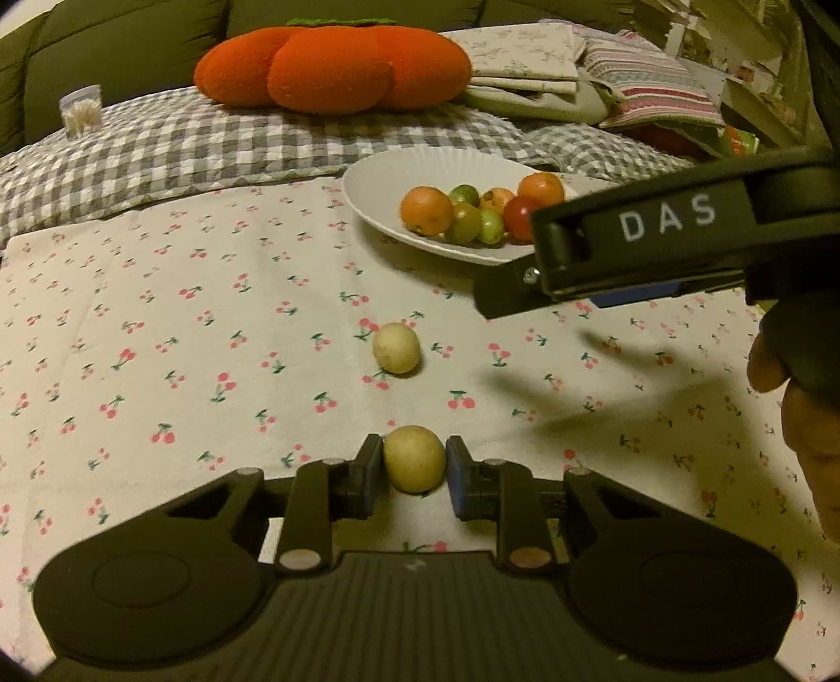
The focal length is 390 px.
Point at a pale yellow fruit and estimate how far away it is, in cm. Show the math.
Pixel: (415, 455)
Edge pixels: (408, 425), (421, 493)
Size in pixels = √((421 − 408)² + (493 − 425)²) = 69 px
True size ≈ 2.7 cm
Distance from the camera = focal length × true size / size in pixels = 390 × 2.7 / 69 = 15.3 cm
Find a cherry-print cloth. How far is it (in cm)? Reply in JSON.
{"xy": [176, 344], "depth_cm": 19.7}
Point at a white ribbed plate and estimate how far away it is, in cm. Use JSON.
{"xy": [377, 181], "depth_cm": 29.8}
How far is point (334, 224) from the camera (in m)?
0.293
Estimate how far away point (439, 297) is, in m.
0.242
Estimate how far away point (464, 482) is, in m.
0.110
